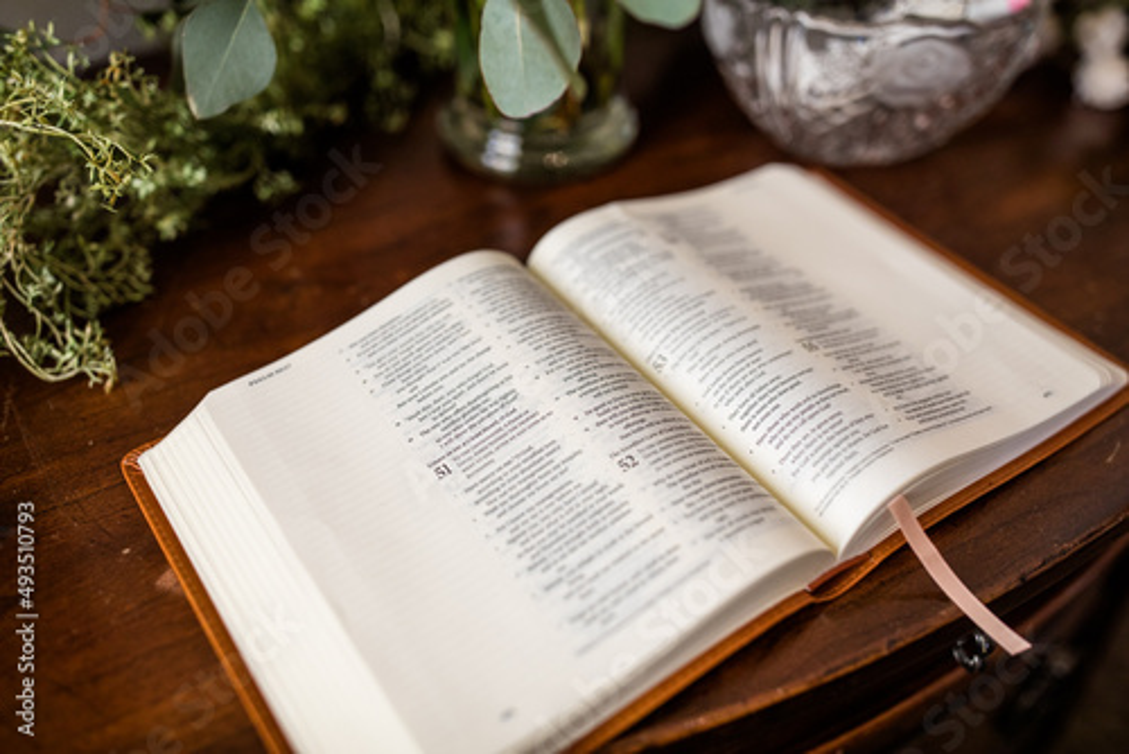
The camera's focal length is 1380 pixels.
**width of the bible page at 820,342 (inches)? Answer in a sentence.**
That'd be about 4.6 in.

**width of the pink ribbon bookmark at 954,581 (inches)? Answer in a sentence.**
That'd be about 0.3 in.

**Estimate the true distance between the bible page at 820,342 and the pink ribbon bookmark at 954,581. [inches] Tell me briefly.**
About 4.5 in.

